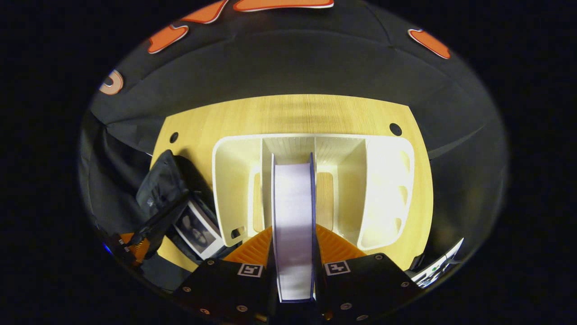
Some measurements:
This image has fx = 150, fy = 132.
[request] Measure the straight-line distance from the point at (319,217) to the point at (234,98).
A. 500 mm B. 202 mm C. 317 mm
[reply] A. 500 mm
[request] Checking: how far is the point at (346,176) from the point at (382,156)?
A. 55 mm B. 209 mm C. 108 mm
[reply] C. 108 mm
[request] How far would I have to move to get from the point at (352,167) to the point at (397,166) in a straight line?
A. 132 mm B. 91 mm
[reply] B. 91 mm
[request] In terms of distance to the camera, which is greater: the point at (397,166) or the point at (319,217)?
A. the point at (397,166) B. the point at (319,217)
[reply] B. the point at (319,217)
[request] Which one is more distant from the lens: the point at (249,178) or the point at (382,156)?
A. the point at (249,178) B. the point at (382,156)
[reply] A. the point at (249,178)
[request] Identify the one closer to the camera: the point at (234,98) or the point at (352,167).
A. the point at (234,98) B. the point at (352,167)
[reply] B. the point at (352,167)
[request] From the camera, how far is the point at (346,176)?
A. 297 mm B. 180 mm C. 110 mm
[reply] A. 297 mm
